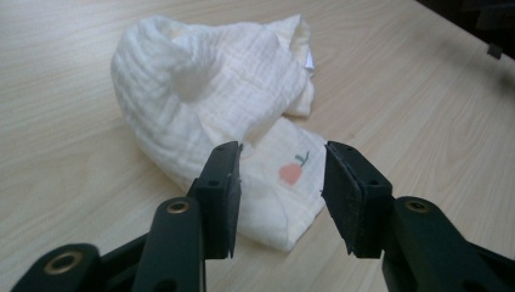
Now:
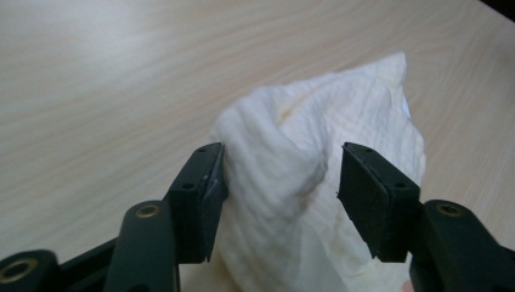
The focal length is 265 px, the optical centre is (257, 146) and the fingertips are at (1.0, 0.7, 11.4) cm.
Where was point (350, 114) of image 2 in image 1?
[239, 48]
